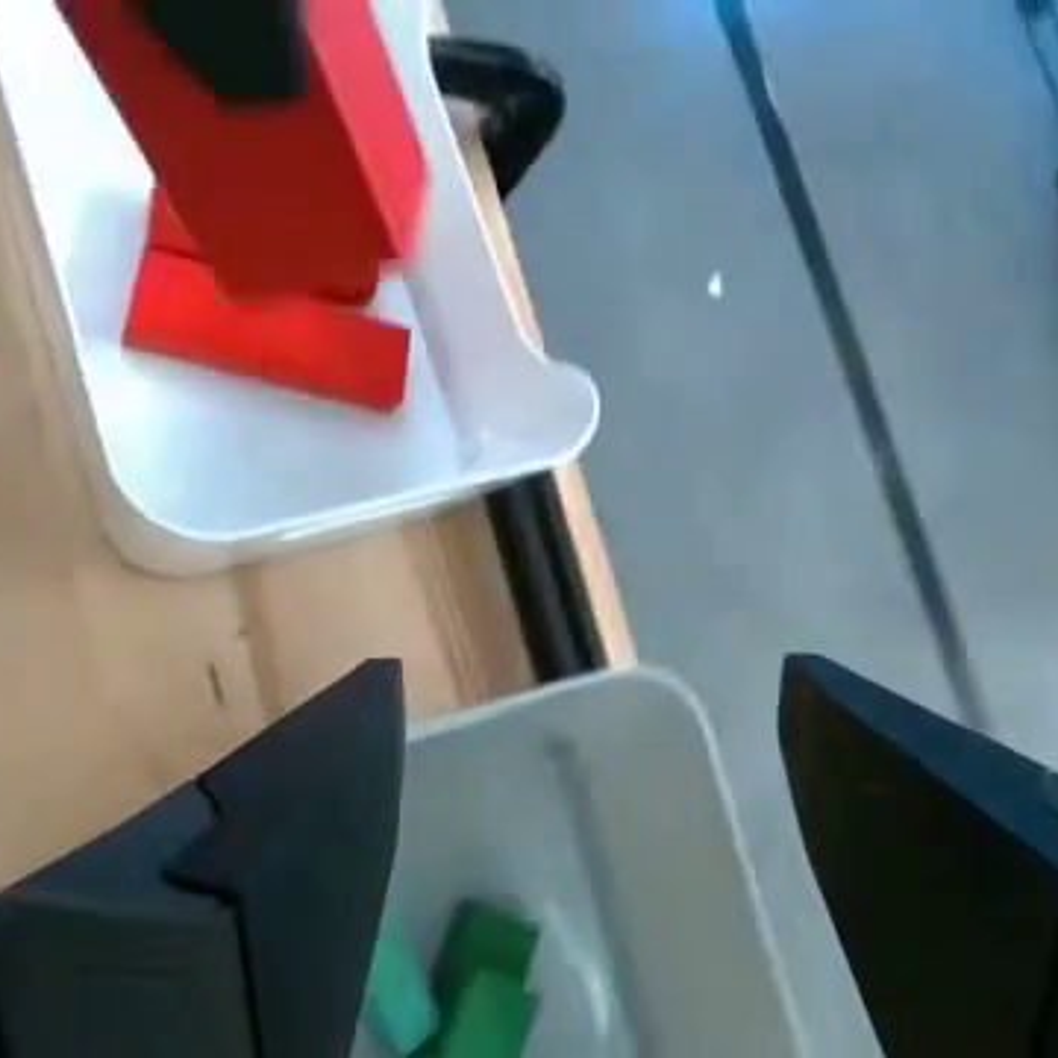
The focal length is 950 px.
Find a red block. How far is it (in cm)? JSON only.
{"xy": [298, 342], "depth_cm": 32.1}
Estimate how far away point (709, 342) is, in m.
1.76
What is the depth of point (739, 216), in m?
1.89
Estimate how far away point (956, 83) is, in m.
2.41
